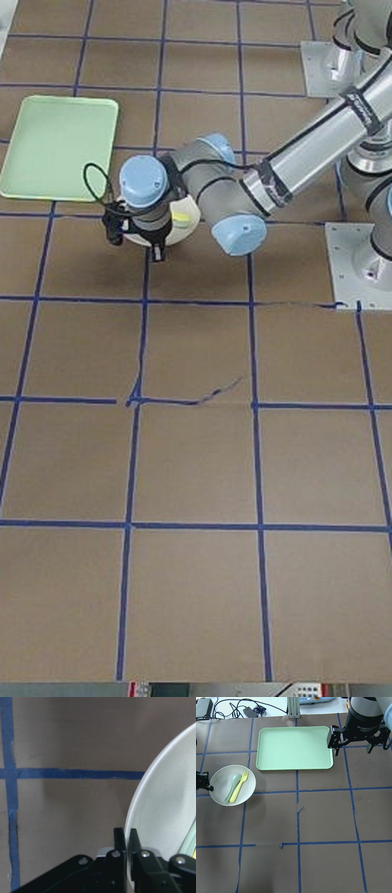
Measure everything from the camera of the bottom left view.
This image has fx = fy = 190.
The estimated depth of the point at (173,809) from the camera is 16.5 cm.
The distance between the camera and the point at (164,752) comes out to 12.9 cm.
From where the picture was taken, the point at (177,863) is about 10.0 cm away.
The point at (62,874) appears at a camera distance of 9.6 cm.
The depth of the point at (130,866) is 12.6 cm.
From the viewpoint of this photo, the point at (60,737) is 18.5 cm away.
The camera sees the point at (99,704) at a depth of 18.3 cm.
The distance separating the point at (130,866) and the point at (164,752) is roughly 8.1 cm.
